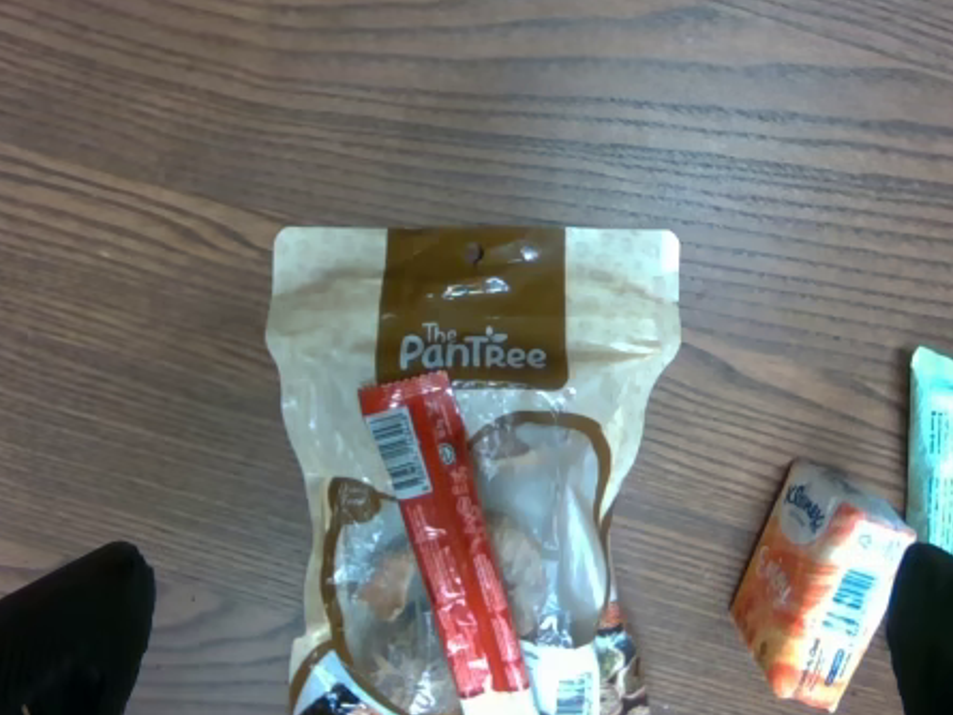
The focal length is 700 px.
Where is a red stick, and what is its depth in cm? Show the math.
Position in the image: (444, 540)
Opposite edges: (413, 550), (484, 525)
Span in the image = √((484 − 413)² + (550 − 525)²) = 75 px
Physical span ≈ 2.7 cm
Depth = focal length × physical span ÷ span in the image = 700 × 2.7 ÷ 75 = 25.2 cm
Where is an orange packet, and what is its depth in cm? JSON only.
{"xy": [825, 581], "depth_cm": 24.1}
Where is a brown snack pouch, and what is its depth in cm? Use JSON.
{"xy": [463, 358], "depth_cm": 25.3}
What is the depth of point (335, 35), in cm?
26.0
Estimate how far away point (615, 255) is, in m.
0.268
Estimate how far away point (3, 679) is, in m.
0.062
